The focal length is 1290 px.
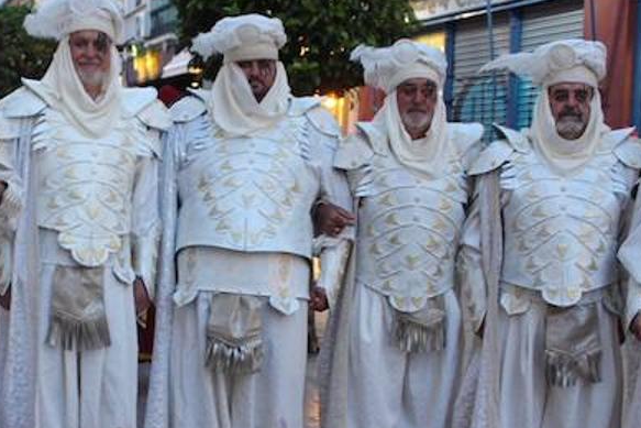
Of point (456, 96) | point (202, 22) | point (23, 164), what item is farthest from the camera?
point (456, 96)

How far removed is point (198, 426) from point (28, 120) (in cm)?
147

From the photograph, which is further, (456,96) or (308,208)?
(456,96)

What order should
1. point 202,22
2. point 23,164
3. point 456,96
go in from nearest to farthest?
point 23,164
point 202,22
point 456,96

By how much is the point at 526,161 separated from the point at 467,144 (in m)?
0.37

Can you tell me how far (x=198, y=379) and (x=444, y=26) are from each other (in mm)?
12850

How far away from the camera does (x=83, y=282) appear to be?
16.7 feet

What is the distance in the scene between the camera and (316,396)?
28.0 ft

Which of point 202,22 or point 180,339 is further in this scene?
point 202,22

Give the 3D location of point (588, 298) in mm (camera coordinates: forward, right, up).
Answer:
(5323, 1068, -345)

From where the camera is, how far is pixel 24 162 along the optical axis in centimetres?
512

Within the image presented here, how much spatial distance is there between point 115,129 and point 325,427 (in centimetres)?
160

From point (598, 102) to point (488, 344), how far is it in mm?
1087

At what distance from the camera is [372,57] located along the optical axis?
5648mm

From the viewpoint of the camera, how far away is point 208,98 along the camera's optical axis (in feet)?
18.4

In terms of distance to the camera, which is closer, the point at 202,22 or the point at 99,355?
the point at 99,355

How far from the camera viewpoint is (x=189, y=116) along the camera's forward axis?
555 centimetres

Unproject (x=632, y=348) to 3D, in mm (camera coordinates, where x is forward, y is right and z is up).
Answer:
(5296, 1237, -541)

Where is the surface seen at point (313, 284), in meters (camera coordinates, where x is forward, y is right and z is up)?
(5.89, -0.03, -0.32)

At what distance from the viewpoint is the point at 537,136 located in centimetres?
546

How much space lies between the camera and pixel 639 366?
17.0 feet

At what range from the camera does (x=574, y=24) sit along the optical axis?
1501 centimetres

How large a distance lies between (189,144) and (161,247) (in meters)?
0.45
